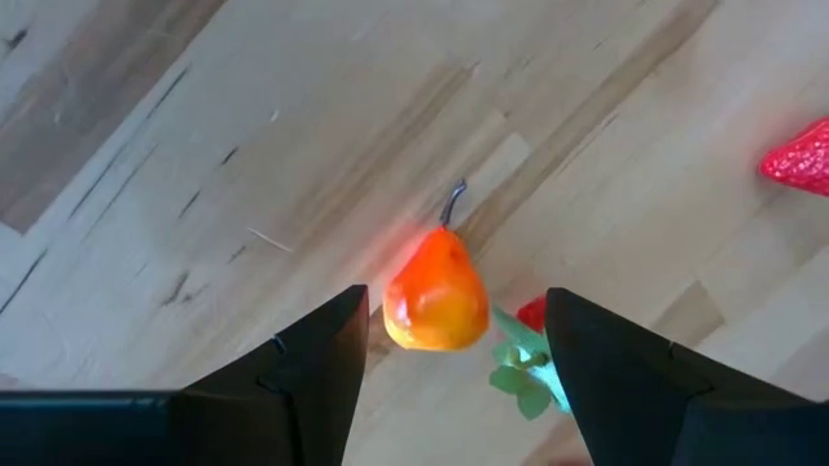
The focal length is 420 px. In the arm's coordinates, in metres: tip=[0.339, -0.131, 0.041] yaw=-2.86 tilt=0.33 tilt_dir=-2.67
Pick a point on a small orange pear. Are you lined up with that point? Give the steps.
Small orange pear: at (435, 297)
Going straight down, the gripper lands at: (455, 309)
Gap right in the image ≈ -0.005 m
Gap up in the image ≈ 0.003 m
Image right, in the arm's axes = (cos(yaw), sin(yaw)) = (cos(-2.86), sin(-2.86)) = (-0.961, -0.278)
Image up, in the arm's axes = (-sin(yaw), cos(yaw)) = (0.278, -0.961)
Move = gap right · image right + gap up · image up = -0.005 · (-0.961, -0.278) + 0.003 · (0.278, -0.961) = (0.006, -0.001) m
New position = tip + move = (0.339, -0.131) + (0.006, -0.001) = (0.345, -0.132) m
Distance to move = √(0.006² + (-0.001)²) = 0.006 m
Lined up (within 0.02 m)? 0.006 < 0.02, so yes
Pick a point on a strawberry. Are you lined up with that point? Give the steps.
Strawberry: at (527, 339)
Going straight down, the gripper lands at: (455, 309)
Gap right in the image ≈ 0.033 m
Gap up in the image ≈ -0.023 m
Image right, in the arm's axes = (cos(yaw), sin(yaw)) = (cos(-2.86), sin(-2.86)) = (-0.961, -0.278)
Image up, in the arm's axes = (-sin(yaw), cos(yaw)) = (0.278, -0.961)
Move = gap right · image right + gap up · image up = 0.033 · (-0.961, -0.278) + (-0.023) · (0.278, -0.961) = (-0.038, 0.013) m
New position = tip + move = (0.339, -0.131) + (-0.038, 0.013) = (0.301, -0.118) m
Distance to move = √((-0.038)² + 0.013²) = 0.040 m
Lined up (within 0.02 m)? 0.040 ≥ 0.02, so no
